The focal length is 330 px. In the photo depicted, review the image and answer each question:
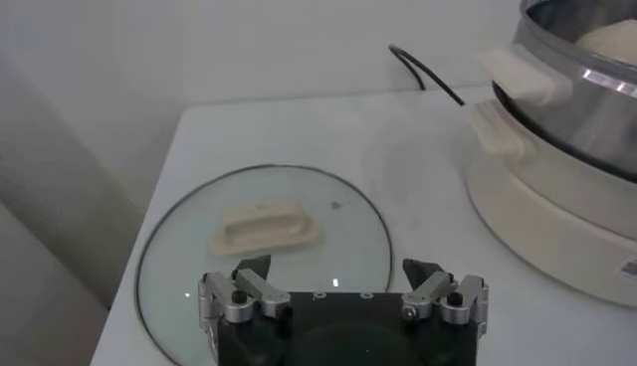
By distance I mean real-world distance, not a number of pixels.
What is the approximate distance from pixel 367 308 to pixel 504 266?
0.273m

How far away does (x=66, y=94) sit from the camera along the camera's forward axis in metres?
0.552

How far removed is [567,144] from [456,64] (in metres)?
0.396

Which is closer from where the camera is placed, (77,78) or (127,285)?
(127,285)

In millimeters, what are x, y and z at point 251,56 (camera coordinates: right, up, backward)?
(-116, 216, -549)

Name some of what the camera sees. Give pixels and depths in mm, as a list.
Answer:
- steamer (567,150): 265 mm

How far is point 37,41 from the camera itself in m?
0.493

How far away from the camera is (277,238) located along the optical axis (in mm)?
338

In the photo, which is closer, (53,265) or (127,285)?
(127,285)

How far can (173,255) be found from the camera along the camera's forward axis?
357mm

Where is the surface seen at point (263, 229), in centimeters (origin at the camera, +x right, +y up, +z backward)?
(-5.8, -4.6, -33.6)

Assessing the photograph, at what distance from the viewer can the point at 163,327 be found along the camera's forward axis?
302mm

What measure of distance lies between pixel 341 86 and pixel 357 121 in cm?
9.6

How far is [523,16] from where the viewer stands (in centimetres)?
29.5

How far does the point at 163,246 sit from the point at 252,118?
27.3cm

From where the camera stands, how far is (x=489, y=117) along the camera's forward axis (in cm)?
32.6

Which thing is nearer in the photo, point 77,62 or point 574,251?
point 574,251

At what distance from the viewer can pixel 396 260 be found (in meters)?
0.361
